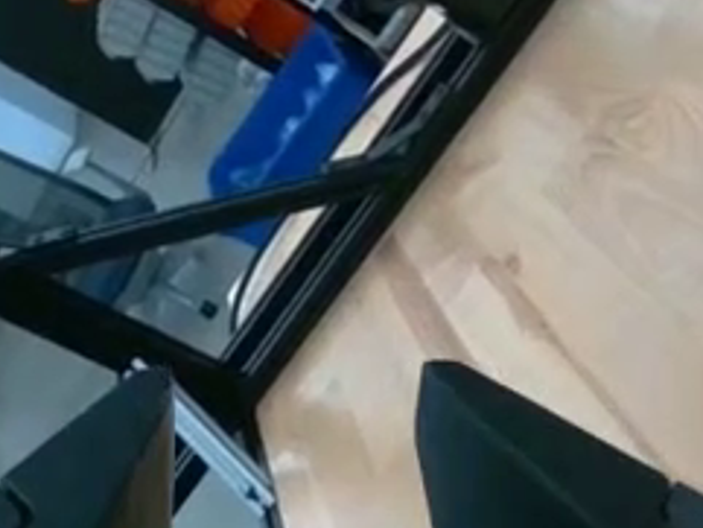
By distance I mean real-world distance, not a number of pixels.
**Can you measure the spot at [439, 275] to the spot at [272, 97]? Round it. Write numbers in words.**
two hundred three centimetres

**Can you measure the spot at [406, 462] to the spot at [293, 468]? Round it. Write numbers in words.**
thirteen centimetres

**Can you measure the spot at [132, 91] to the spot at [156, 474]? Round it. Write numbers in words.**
four hundred thirty-eight centimetres

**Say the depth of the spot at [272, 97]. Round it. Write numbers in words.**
two hundred fifty-nine centimetres

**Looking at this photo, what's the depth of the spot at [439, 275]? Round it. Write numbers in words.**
sixty-three centimetres

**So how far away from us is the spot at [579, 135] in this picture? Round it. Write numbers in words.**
fifty-eight centimetres

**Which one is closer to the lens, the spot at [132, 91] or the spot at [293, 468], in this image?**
the spot at [293, 468]

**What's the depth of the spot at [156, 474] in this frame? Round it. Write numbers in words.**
eight centimetres

